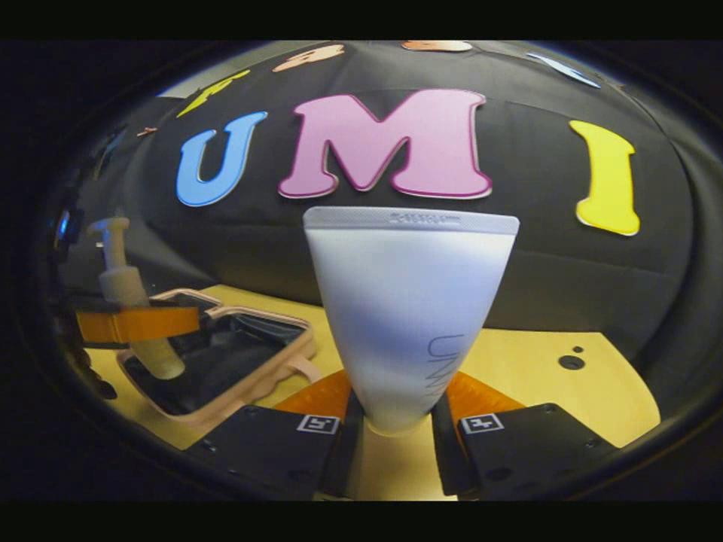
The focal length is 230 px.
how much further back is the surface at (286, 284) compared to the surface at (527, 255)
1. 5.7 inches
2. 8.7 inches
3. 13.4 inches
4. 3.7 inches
2
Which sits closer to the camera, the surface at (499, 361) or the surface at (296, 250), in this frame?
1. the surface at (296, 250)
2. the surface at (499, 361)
2
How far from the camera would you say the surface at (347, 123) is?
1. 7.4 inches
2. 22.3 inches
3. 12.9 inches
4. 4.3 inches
3
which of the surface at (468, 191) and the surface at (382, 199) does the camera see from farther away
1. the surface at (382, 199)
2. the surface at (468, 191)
1
